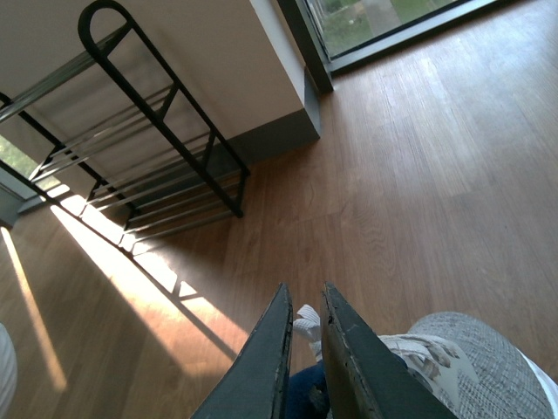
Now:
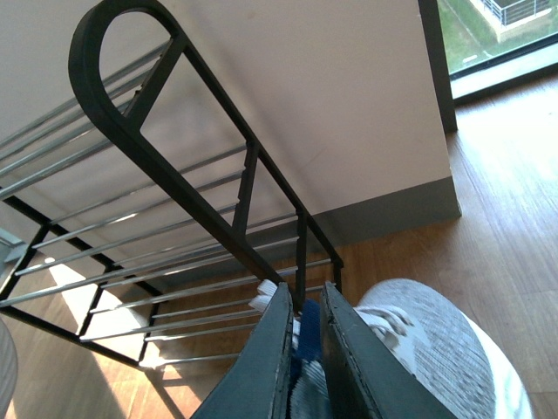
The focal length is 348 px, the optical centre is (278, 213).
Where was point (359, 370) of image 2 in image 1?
on the gripper
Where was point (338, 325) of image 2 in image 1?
on the gripper
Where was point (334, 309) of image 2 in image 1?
on the gripper
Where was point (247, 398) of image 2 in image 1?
on the gripper
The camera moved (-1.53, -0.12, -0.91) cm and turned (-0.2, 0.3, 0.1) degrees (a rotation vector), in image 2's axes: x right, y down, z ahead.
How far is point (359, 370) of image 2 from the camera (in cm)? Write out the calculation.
Match in image 1: it moves with the camera, so can't triangulate
Depth by eye: about 6.7 cm
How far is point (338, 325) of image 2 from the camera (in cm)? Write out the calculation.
Match in image 1: it moves with the camera, so can't triangulate
Depth by eye: about 8.0 cm
